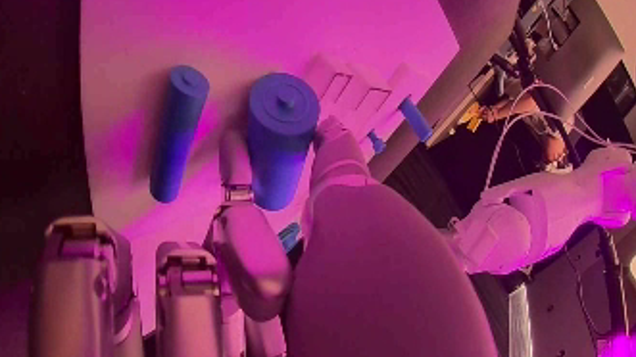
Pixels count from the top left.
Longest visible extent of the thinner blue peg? 50 millimetres.
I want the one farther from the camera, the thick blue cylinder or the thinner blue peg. The thick blue cylinder lies farther out.
